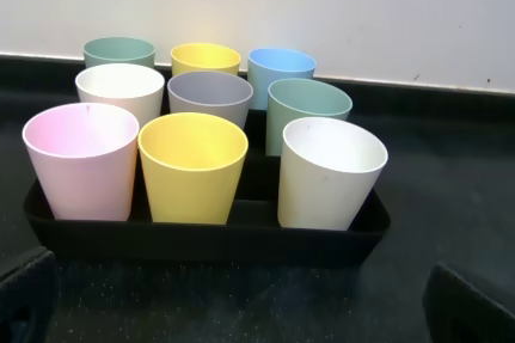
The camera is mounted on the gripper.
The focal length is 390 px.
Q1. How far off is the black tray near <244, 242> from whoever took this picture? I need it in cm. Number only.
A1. 28.4

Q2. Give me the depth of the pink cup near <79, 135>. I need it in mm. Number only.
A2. 306

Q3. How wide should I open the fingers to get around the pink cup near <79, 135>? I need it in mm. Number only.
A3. 67

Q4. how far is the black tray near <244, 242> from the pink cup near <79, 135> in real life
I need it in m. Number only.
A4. 0.153

